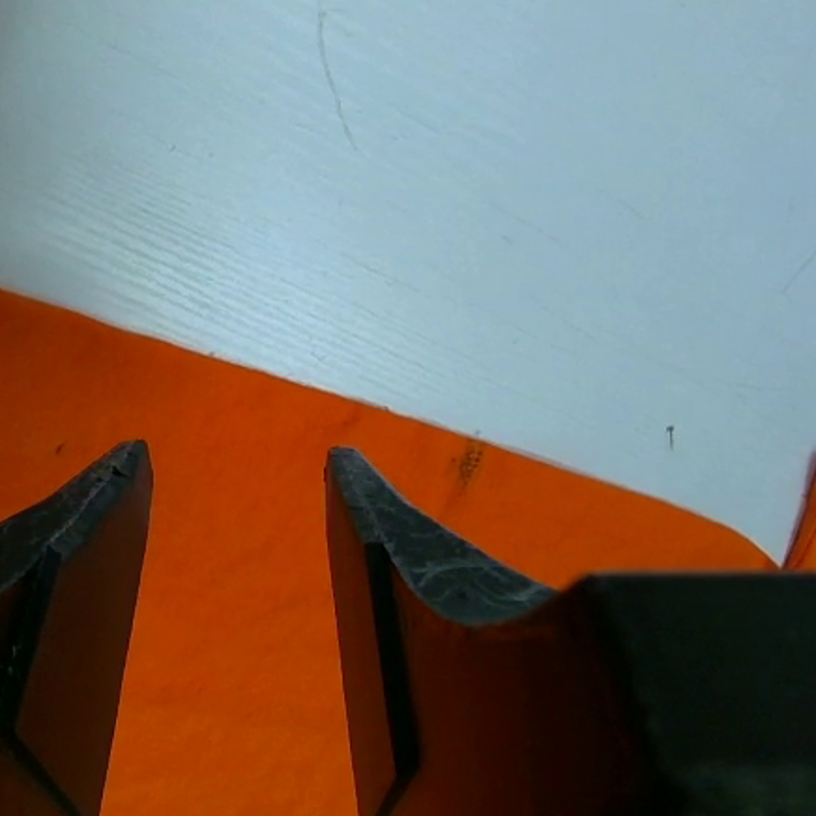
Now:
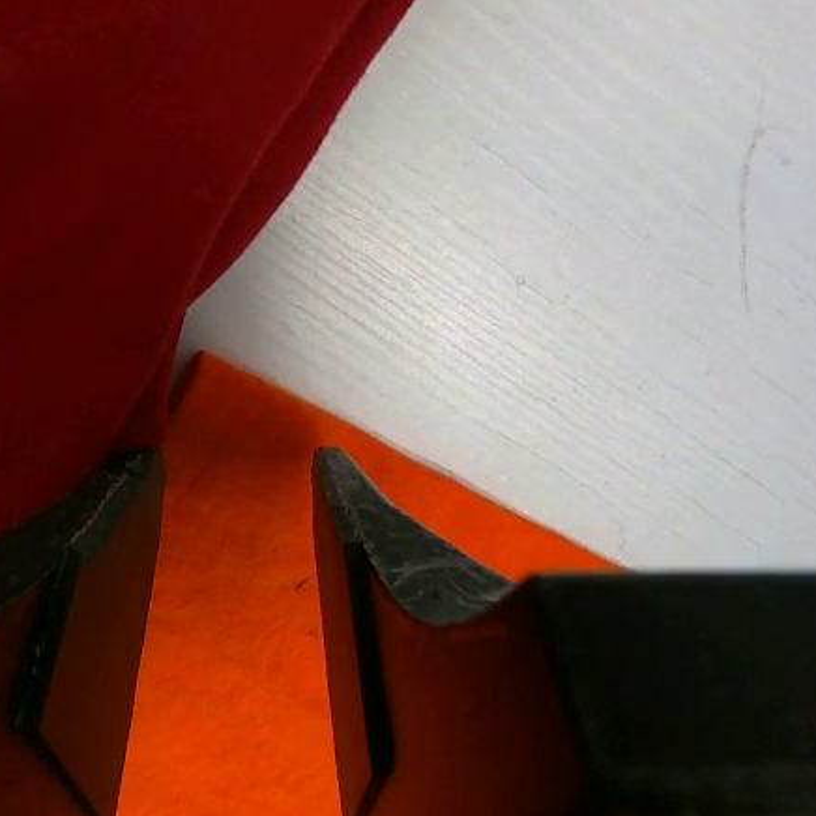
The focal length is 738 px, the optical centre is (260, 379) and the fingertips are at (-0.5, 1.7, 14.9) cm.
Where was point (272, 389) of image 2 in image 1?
out of view
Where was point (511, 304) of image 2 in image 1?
[168, 165]
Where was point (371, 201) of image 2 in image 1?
[33, 99]
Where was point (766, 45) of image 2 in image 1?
out of view
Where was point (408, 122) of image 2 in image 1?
[43, 31]
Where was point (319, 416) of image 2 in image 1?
[46, 309]
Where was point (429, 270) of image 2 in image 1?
[97, 149]
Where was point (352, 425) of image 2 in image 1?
[79, 314]
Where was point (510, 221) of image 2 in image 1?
[150, 101]
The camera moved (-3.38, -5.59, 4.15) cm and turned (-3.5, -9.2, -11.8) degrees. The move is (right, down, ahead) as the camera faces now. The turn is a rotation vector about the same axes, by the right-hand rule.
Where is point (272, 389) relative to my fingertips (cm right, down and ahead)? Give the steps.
Same point in image 1: out of view, so can't triangulate
Depth by eye ≈ 15.8 cm
Right of the camera = (x - centre x) × depth / focal length = (272 - 260) × 15.8 / 738 = 0.3 cm
Down from the camera = (y - centre y) × depth / focal length = (389 - 379) × 15.8 / 738 = 0.2 cm
Offset = (right, down, depth) - fingertips = (0.3, 0.2, 15.8) - (-0.5, 1.7, 14.9) = (0.8, -1.5, 0.9) cm
Between the fingers? no
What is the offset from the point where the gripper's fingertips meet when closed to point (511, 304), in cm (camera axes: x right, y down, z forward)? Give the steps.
Same point in image 1: (168, 165)
Lens distortion: small
With the camera's turn undone = (168, 165) rotated by (3.5, 9.2, 11.8) degrees = (337, 114)
Disparity in y = 114 - 304 = -190 px
Pixels from centre = 114 - 379 = -265 px
Depth = (focal length × move down - pixels from centre × move ahead) / disparity = (738 × (-5.59) - (-265) × 4.15) / (-190) = (-4125.42 - (-1099.75)) / (-190) = -3025.67 / (-190) = 15.9 cm
Right of the camera = (x - centre x) × depth / focal length = (511 - 260) × 15.9 / 738 = 5.4 cm
Down from the camera = (y - centre y) × depth / focal length = (304 - 379) × 15.9 / 738 = -1.6 cm
Offset = (right, down, depth) - fingertips = (5.4, -1.6, 15.9) - (-0.5, 1.7, 14.9) = (5.9, -3.3, 1.0) cm
Between the fingers? no
